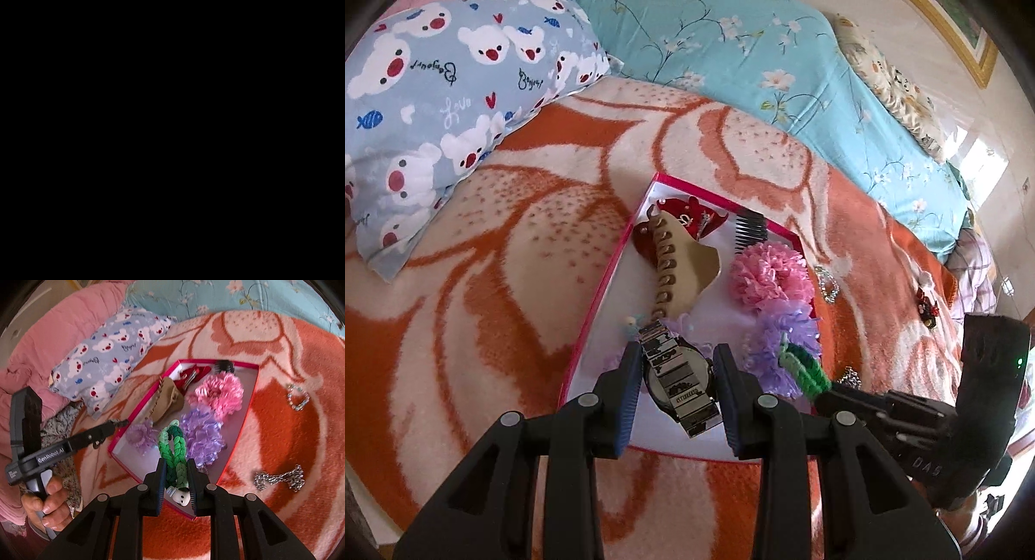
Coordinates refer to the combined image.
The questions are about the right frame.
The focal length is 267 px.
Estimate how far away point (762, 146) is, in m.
0.456
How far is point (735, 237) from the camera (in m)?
0.315
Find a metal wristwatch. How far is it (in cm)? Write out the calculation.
Position in the image: (676, 375)
Opposite edges: (648, 392), (710, 363)
Span in the image = √((710 - 648)² + (392 - 363)²) = 68 px
Actual span ≈ 3.0 cm
Depth = focal length × actual span / span in the image = 267 × 3.0 / 68 = 11.8 cm
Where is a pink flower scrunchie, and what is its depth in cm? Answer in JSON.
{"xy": [767, 270], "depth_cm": 23.8}
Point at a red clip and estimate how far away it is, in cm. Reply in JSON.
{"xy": [694, 214], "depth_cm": 29.5}
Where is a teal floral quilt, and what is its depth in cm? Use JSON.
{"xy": [776, 73], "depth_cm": 38.1}
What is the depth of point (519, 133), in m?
0.297
